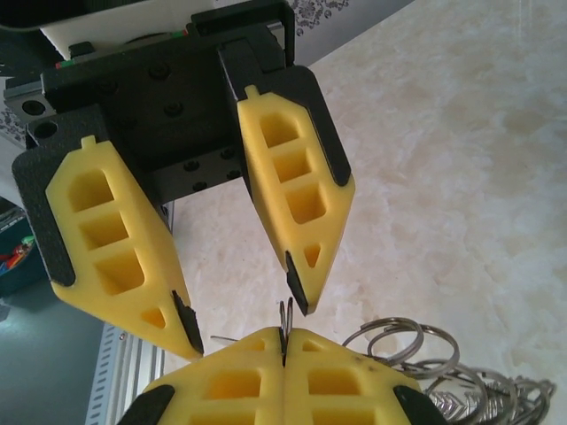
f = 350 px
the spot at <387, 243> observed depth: 38 cm
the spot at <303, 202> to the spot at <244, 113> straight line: 3 cm
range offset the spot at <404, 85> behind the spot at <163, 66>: 39 cm
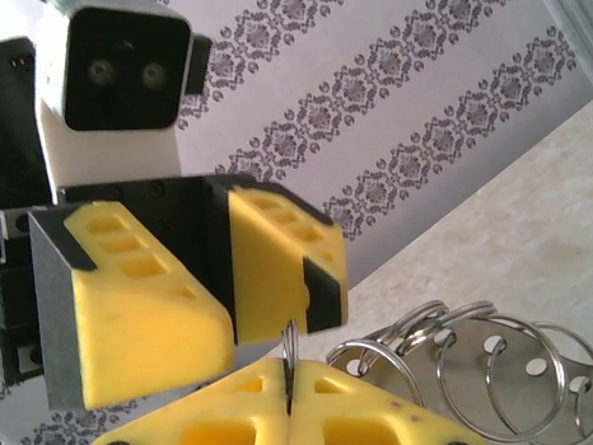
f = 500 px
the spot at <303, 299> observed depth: 15 cm
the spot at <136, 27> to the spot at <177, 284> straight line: 9 cm
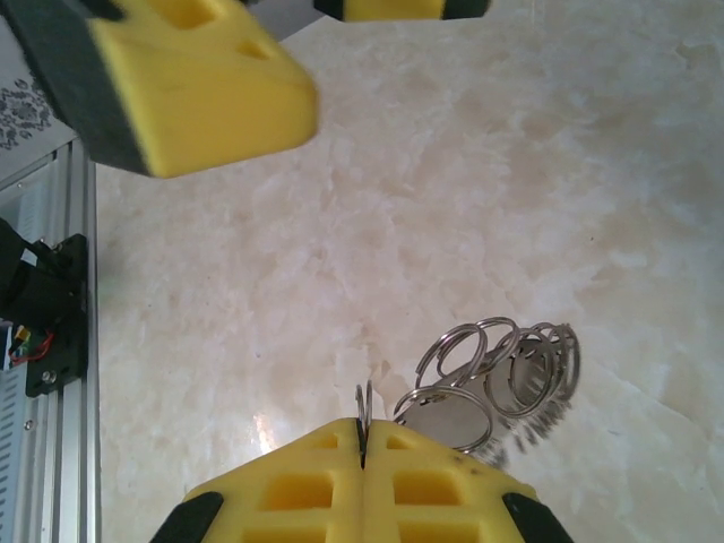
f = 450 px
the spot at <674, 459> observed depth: 27 cm
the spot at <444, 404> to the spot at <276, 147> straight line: 28 cm
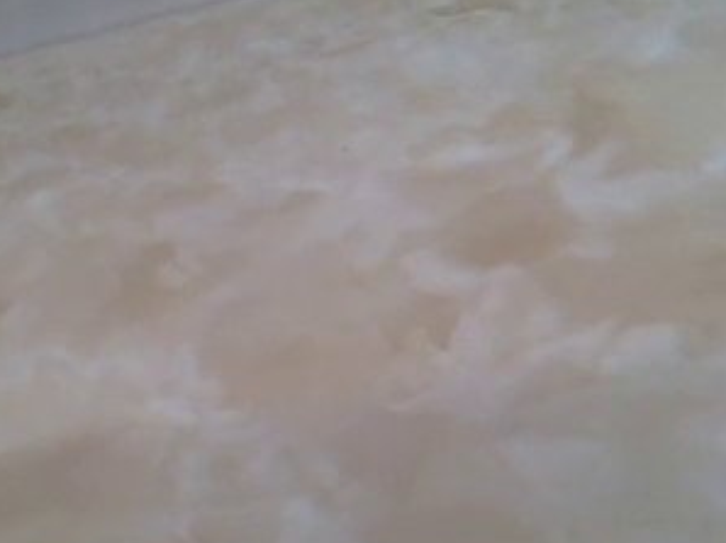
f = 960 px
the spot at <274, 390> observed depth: 25 cm
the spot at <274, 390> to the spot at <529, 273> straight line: 8 cm
